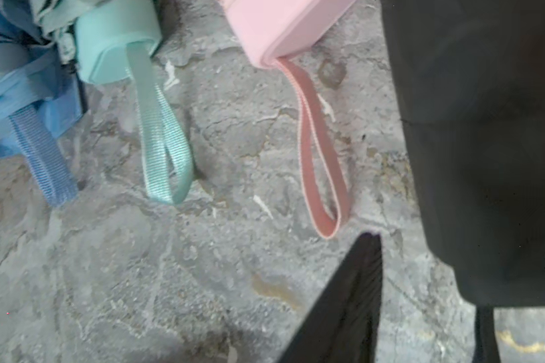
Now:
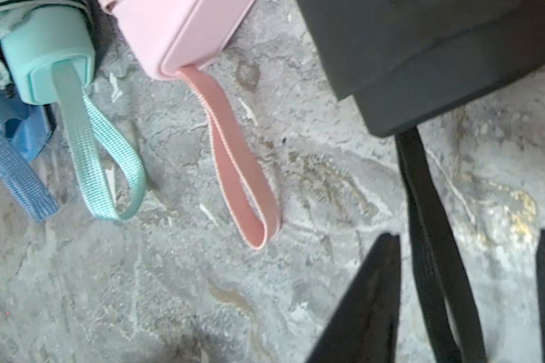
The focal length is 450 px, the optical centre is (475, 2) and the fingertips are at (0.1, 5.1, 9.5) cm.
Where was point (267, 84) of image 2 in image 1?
[352, 83]
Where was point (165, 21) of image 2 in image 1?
[282, 13]
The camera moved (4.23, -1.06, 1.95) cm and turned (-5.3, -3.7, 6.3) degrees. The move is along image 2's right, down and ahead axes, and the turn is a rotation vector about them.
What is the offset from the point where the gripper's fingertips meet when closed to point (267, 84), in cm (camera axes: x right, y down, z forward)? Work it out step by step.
In image 1: (352, 83)
Lens distortion: small
With the camera's turn undone = (352, 83) rotated by (5.3, 3.7, -6.3) degrees = (391, 51)
Shift in x = 391 - 267 = 124 px
Pixels from centre = 391 - 475 = -84 px
Depth = (focal length · move right - pixels from centre · move ahead) / shift = (450 · 4.23 - (-84) · 1.95) / 124 = (1903.5 - (-163.8)) / 124 = 2067.3 / 124 = 16.7 cm
Right of the camera ≈ -7.7 cm
Down from the camera ≈ 2.8 cm
From the fingertips = (right, down, depth) - fingertips = (-7.7, 2.8, 16.7) - (0.1, 5.1, 9.5) = (-7.8, -2.3, 7.2) cm
Between the fingers? no
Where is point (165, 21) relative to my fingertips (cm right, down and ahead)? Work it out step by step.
In image 1: (282, 13)
Lens distortion: small
With the camera's turn undone = (282, 13) rotated by (5.3, 3.7, -6.3) degrees = (316, -9)
Shift in x = 316 - 165 = 151 px
Pixels from centre = 316 - 475 = -159 px
Depth = (focal length · move right - pixels from centre · move ahead) / shift = (450 · 4.23 - (-159) · 1.95) / 151 = (1903.5 - (-310.05)) / 151 = 2213.55 / 151 = 14.7 cm
Right of the camera = (x - centre x) · depth / focal length = (165 - 475) · 14.7 / 450 = -10.1 cm
Down from the camera = (y - centre y) · depth / focal length = (21 - 2) · 14.7 / 450 = 0.6 cm
From the fingertips = (right, down, depth) - fingertips = (-10.1, 0.6, 14.7) - (0.1, 5.1, 9.5) = (-10.2, -4.5, 5.2) cm
Between the fingers? no
